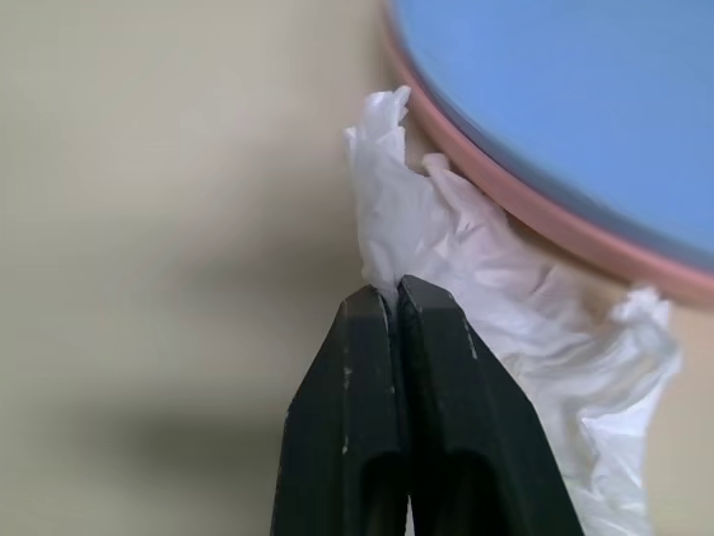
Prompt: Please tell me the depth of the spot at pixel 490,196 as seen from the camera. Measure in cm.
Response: Around 13.3 cm.

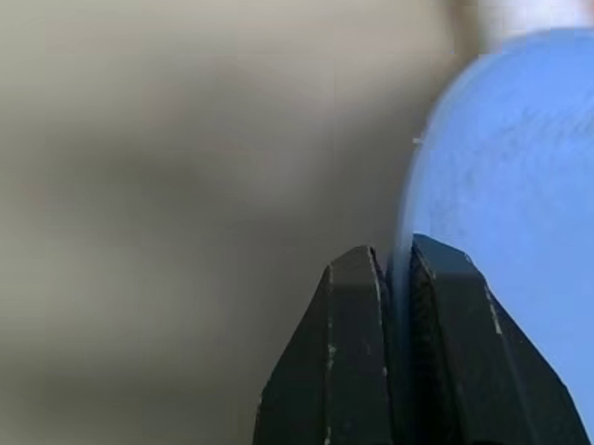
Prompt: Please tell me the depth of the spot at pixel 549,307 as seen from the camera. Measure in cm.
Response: Around 13.3 cm.

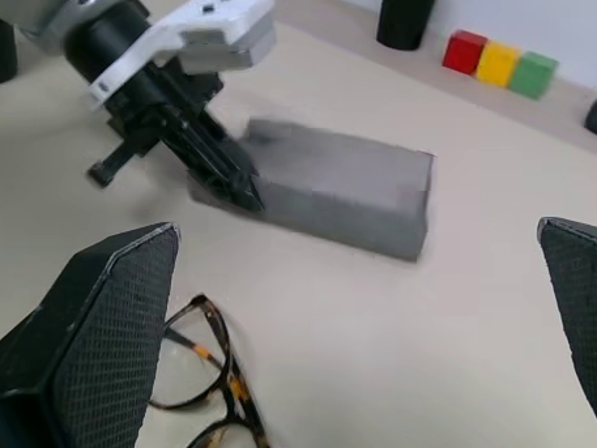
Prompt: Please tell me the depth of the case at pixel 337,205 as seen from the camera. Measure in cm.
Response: Around 31.2 cm.

